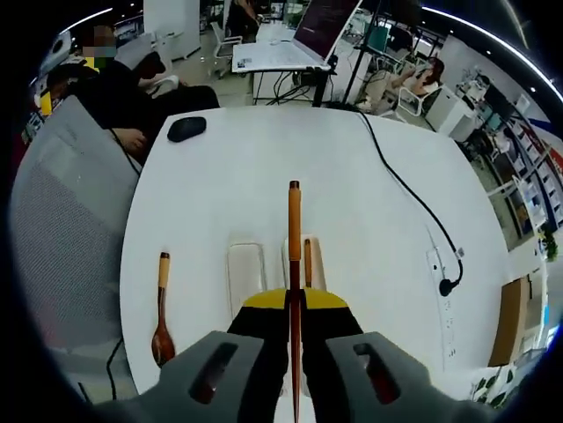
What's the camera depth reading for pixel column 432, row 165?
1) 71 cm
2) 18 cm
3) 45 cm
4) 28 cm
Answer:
3
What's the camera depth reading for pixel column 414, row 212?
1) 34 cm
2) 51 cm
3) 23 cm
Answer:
1
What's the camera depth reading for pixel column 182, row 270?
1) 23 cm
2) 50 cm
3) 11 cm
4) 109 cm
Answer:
1
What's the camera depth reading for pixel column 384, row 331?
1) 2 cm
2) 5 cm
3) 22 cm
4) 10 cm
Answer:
3
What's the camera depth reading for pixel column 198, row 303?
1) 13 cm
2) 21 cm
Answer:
2
